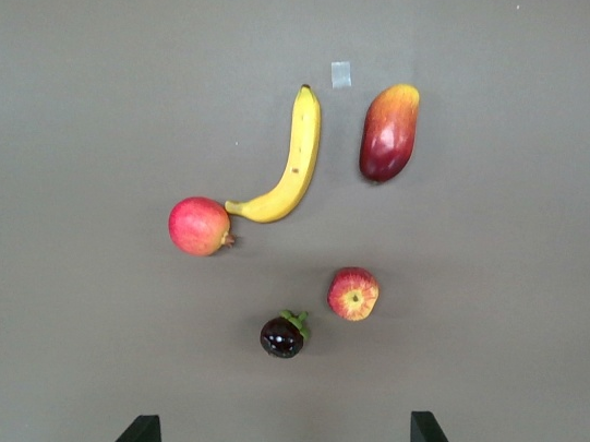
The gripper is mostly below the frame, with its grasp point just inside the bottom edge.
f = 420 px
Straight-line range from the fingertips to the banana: 0.415m.
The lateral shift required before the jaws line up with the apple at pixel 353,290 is 0.059m right.
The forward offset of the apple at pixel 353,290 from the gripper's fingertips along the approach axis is 0.381m.
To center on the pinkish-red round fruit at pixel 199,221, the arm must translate left.
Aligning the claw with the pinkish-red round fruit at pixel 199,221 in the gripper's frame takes 0.136m left and 0.083m up.
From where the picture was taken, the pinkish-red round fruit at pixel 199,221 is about 0.529m away.
